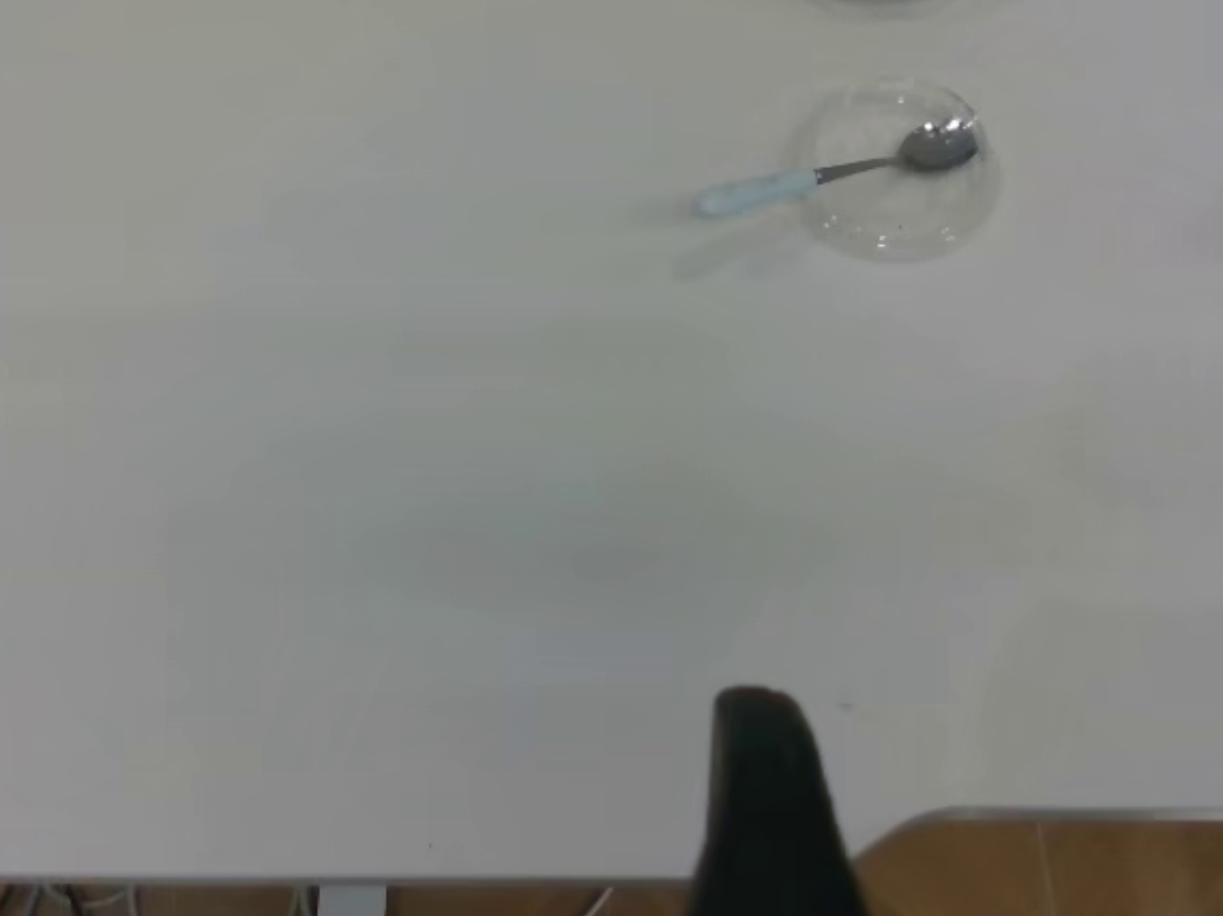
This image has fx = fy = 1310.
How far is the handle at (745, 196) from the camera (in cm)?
56.9
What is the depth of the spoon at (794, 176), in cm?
56.0
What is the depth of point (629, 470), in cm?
51.3
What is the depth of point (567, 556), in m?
0.50
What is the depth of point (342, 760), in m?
0.47
